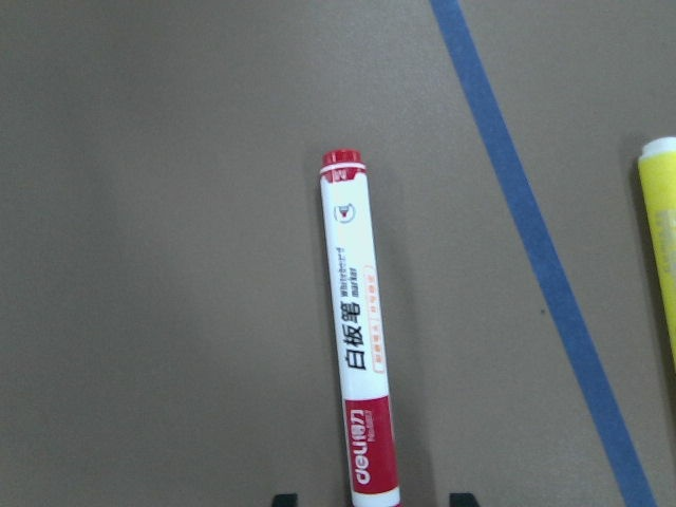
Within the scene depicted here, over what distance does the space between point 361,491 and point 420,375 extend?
0.041m

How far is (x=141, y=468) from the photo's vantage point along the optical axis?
159mm

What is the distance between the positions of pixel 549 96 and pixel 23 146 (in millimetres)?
185

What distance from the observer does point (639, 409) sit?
6.39 inches

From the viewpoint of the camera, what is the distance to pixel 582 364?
16.4 cm

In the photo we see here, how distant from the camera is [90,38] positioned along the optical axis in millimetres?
174

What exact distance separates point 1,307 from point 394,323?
13.2cm

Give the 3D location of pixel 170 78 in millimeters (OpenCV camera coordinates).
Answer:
(-59, -62, 172)

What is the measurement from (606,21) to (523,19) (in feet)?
0.100

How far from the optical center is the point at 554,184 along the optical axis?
0.170 metres

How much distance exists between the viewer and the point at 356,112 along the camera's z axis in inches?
6.76

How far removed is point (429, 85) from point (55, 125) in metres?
0.132

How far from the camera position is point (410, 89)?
0.173 meters

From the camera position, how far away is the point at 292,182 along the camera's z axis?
0.555 feet

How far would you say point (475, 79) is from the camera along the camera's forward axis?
173mm

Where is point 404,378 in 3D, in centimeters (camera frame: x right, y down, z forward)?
(2.2, 4.1, 16.3)

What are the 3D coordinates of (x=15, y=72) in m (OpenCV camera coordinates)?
(-0.114, -0.065, 0.172)

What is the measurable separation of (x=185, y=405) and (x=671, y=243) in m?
0.166
